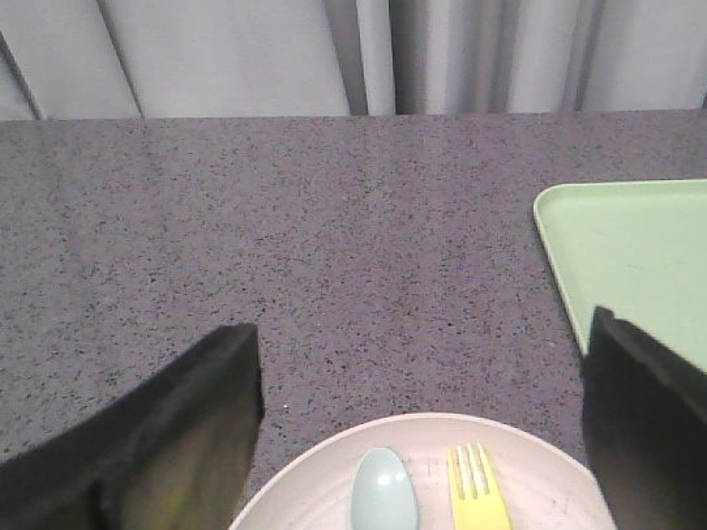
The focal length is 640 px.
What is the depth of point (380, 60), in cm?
58.8
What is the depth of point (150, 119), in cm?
60.5
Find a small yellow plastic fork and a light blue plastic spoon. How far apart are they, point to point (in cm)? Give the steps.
Small yellow plastic fork: pixel (479, 504), depth ≈ 30.9 cm
Light blue plastic spoon: pixel (385, 504), depth ≈ 30.8 cm
Difference in the image plane ≈ 4.5 cm
Depth difference = 30.9 - 30.8 = 0.1 cm
Total distance = √(difference in the image plane² + depth difference²) = √(4.5² + 0.1²) = 4.5 cm
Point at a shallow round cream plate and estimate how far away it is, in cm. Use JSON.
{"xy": [418, 484], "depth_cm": 32.3}
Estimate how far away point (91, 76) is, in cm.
57.6
